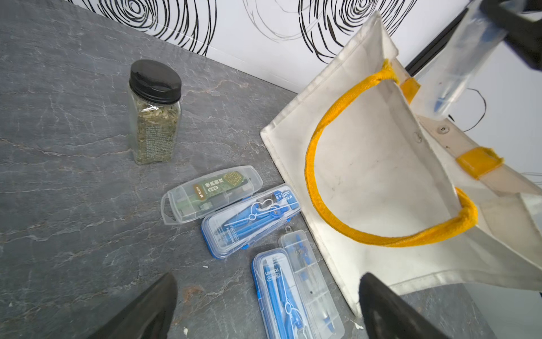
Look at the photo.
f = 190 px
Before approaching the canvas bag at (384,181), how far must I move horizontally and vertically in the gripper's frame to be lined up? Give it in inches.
right: 6.3 inches / down: 1.7 inches
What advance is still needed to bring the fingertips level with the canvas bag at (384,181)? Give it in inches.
6.6 inches
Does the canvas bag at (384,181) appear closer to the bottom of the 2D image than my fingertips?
no
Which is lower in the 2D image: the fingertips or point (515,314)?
point (515,314)
